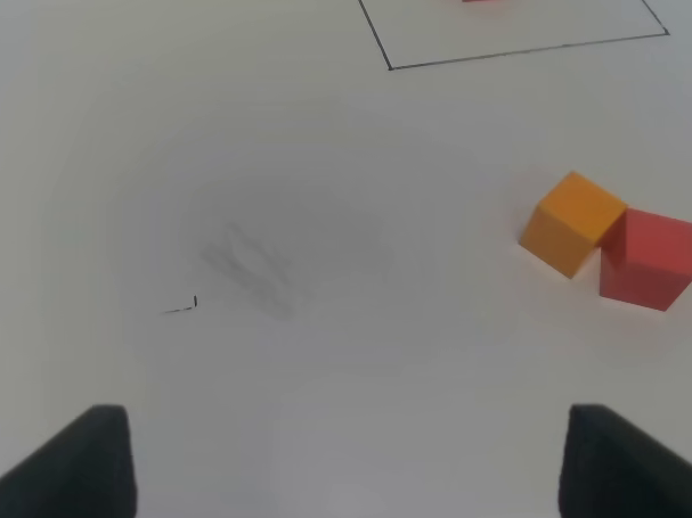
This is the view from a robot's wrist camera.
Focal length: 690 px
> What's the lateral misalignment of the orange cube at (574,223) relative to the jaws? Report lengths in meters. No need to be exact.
About 0.13 m to the right.
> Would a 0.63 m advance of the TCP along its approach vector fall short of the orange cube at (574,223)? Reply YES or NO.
NO
